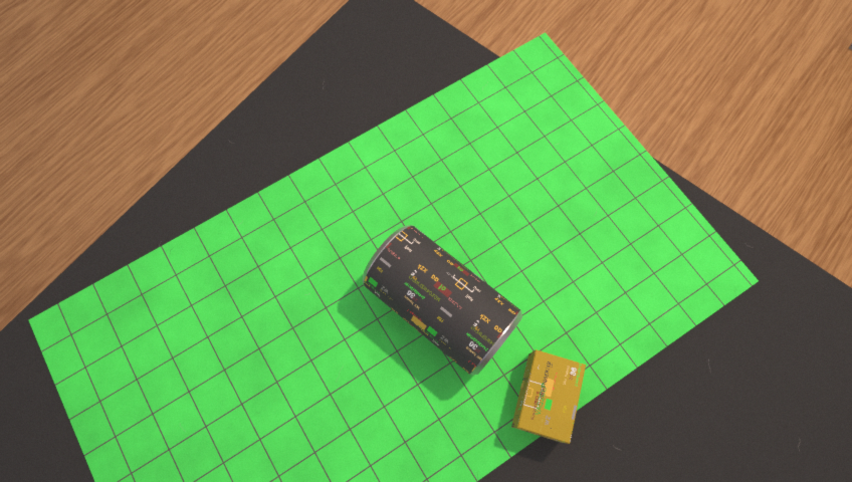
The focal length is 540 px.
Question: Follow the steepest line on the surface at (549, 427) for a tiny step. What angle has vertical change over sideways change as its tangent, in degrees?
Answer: 0°

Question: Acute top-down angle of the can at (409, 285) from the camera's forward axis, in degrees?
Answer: 50°

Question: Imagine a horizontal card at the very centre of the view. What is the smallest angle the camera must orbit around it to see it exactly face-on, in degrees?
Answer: 18°

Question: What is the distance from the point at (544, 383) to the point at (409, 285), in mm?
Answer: 131mm

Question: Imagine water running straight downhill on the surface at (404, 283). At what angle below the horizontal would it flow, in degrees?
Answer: 27°

